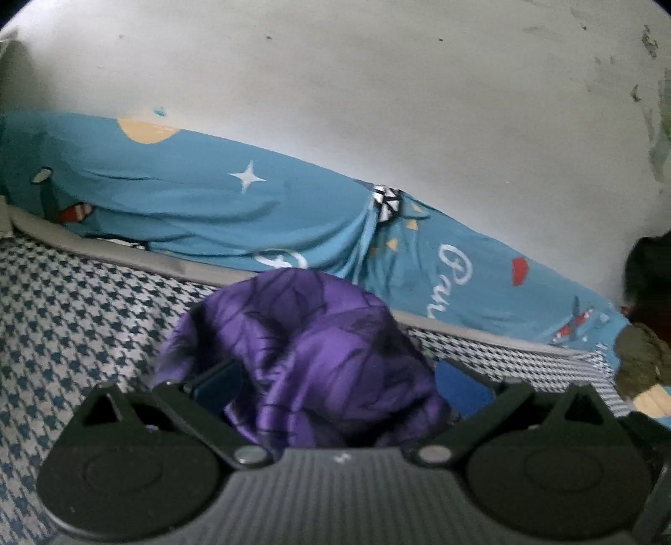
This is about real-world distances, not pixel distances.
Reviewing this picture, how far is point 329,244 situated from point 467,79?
1.276ft

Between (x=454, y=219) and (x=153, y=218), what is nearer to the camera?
(x=153, y=218)

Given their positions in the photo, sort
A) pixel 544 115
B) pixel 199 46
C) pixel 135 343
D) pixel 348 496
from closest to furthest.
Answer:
pixel 348 496
pixel 135 343
pixel 199 46
pixel 544 115

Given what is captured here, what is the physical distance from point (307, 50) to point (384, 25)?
0.442ft

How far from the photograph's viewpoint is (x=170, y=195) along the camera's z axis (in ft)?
1.21

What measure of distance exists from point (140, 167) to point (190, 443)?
16.80 inches

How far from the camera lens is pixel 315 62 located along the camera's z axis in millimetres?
390

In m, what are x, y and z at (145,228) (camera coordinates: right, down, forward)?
(-0.275, -0.084, 0.370)

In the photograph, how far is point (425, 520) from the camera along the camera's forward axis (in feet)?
0.14

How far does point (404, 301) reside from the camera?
50.4 cm

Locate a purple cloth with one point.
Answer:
[319, 348]

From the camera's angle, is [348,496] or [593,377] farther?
[593,377]

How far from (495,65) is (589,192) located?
43.1 cm

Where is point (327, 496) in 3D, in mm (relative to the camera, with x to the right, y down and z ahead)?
(-3, 38, 48)

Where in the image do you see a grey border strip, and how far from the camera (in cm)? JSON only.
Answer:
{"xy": [126, 256], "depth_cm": 34.8}

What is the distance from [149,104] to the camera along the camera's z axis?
0.37 metres

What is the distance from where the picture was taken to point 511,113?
0.47 meters

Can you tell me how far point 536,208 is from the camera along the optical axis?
590 millimetres

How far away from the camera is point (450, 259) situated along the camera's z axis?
505 millimetres

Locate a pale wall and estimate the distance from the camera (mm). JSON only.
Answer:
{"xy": [378, 84], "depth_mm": 423}
